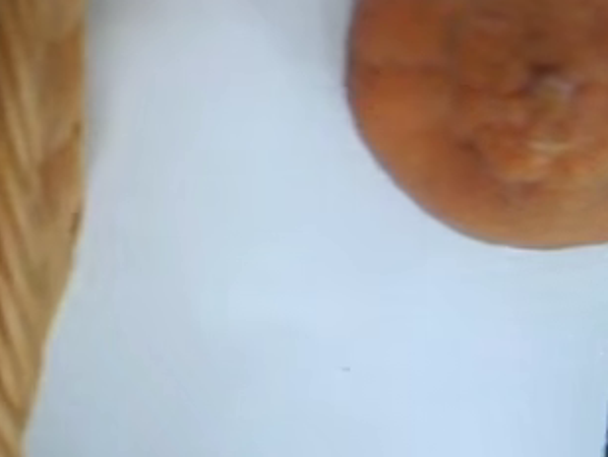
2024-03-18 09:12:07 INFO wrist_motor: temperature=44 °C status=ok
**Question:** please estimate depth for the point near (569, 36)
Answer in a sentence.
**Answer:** From where the picture was taken, the point near (569, 36) is about 170mm away.

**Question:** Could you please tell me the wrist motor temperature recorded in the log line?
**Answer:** 44 °C

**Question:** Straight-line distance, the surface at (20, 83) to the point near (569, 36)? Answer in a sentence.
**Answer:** The segment joining the surface at (20, 83) and the point near (569, 36) has a length of 91mm.

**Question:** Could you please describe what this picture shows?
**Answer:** A blurry close view shows part of a round, orange-brown object on a plain white surface, with a strip of light brown, wood-like material along the left edge.

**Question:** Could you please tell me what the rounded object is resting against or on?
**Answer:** A plain white surface

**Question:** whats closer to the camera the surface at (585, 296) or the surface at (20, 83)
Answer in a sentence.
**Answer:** Between the surface at (585, 296) and the surface at (20, 83), the one that comes first in depth is the surface at (20, 83).

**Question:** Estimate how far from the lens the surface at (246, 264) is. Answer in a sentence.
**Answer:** The surface at (246, 264) is at a depth of 256mm.

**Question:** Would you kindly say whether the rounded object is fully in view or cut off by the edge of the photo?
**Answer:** It is cut off by the edge of the photo.

